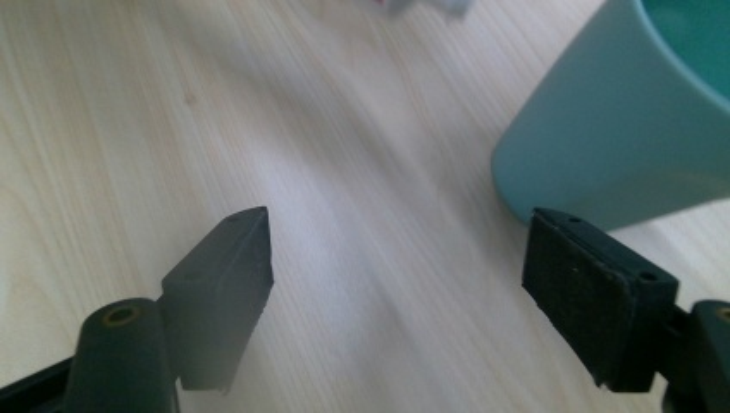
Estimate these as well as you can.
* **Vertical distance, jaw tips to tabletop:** 5.9 centimeters
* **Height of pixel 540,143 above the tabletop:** 4.3 centimeters
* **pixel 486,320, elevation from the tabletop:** 0.0 centimeters
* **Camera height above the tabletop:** 15.9 centimeters
